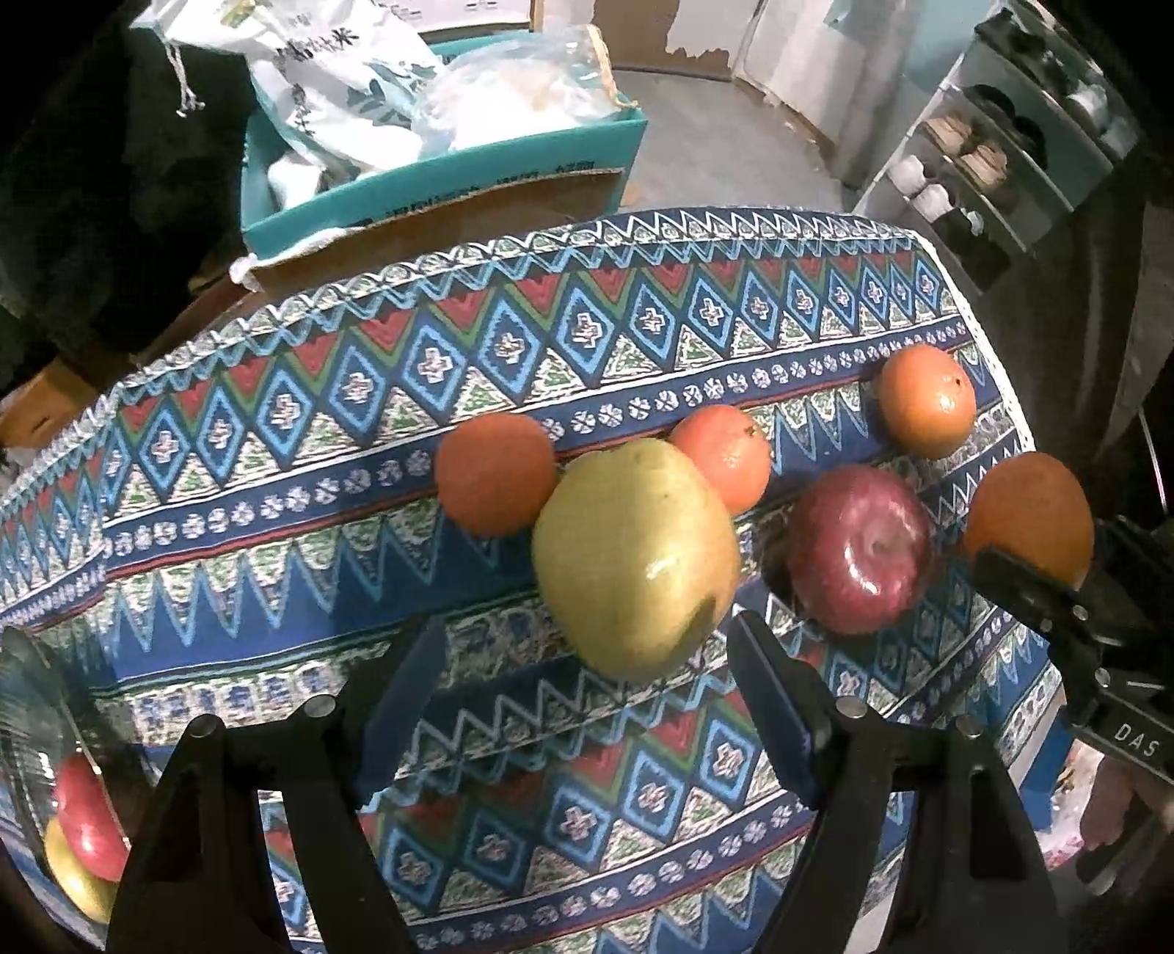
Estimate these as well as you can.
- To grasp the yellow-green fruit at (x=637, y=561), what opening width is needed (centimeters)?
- Around 6.4 centimetres.
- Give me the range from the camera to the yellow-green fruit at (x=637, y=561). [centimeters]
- Around 12.6 centimetres.
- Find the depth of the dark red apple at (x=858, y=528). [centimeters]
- Around 14.6 centimetres.
